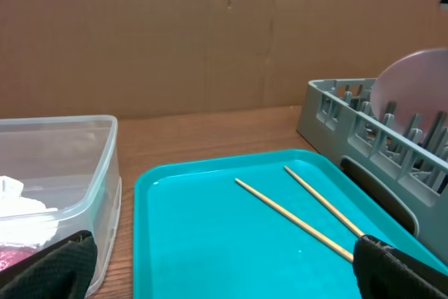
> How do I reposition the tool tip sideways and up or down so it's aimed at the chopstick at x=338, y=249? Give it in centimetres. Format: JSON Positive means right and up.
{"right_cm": 12.6, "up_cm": -15.9}
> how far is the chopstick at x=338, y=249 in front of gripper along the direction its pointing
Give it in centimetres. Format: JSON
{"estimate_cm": 15.0}
